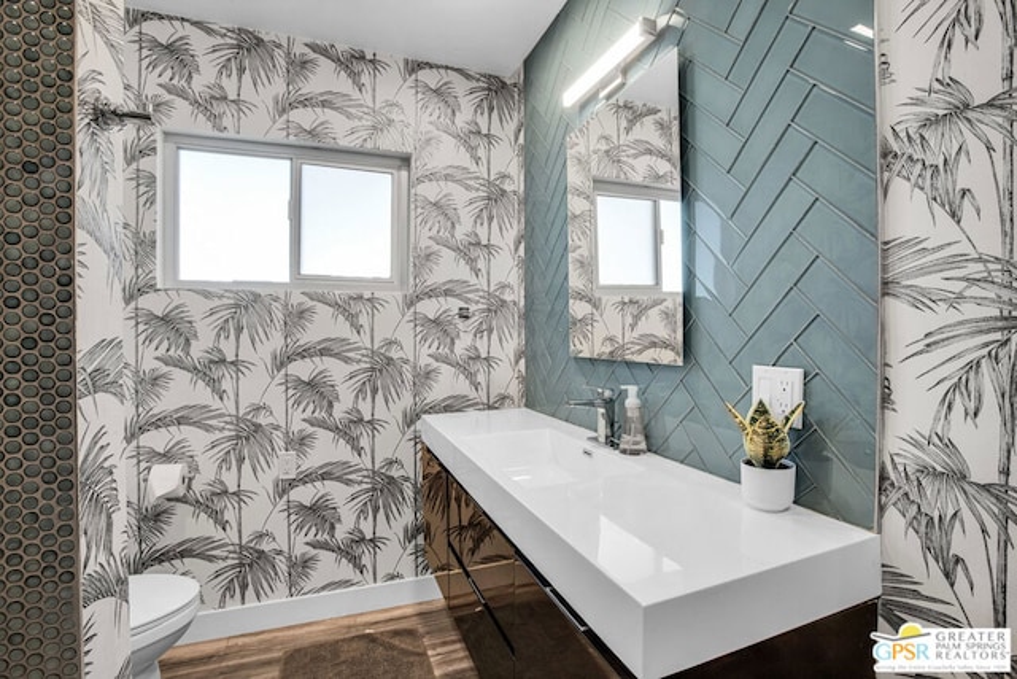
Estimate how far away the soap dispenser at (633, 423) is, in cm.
153.9
